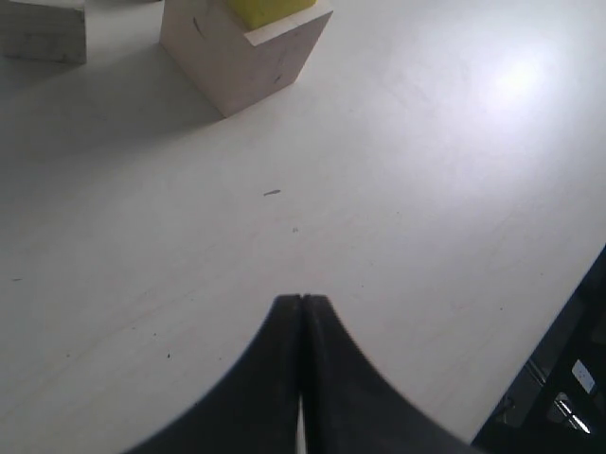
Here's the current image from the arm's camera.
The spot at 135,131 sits 32.1 cm from the camera.
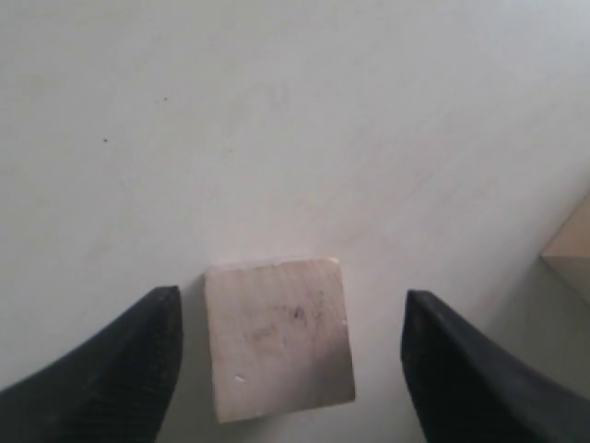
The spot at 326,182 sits 17.1 cm from the camera.
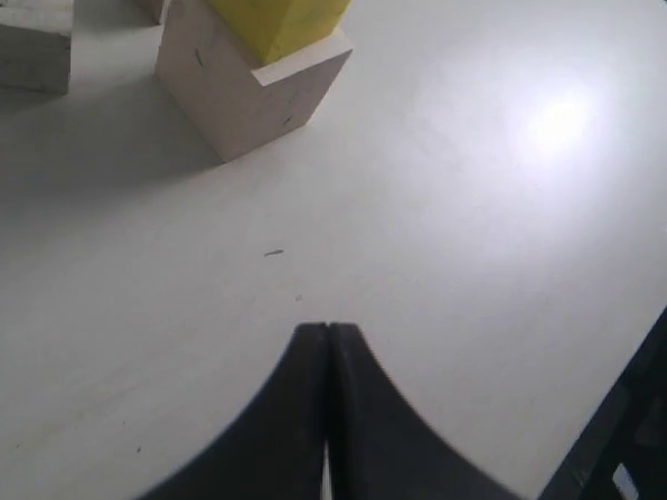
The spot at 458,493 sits 6.3 cm from the camera.
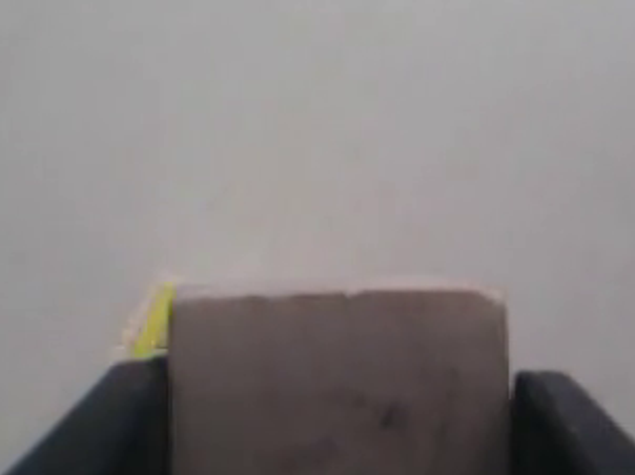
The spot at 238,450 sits 11.7 cm from the camera.
